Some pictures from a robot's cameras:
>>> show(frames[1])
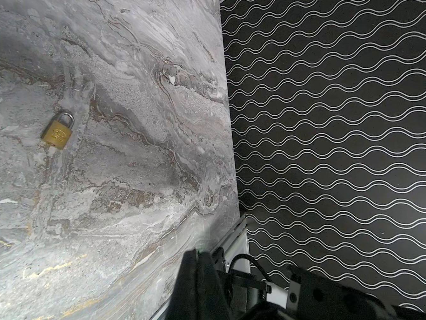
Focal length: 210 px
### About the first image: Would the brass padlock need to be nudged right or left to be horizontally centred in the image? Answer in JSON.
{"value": "right"}

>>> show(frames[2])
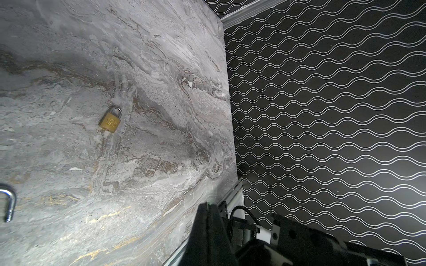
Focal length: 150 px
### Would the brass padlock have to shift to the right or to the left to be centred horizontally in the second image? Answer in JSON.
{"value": "right"}

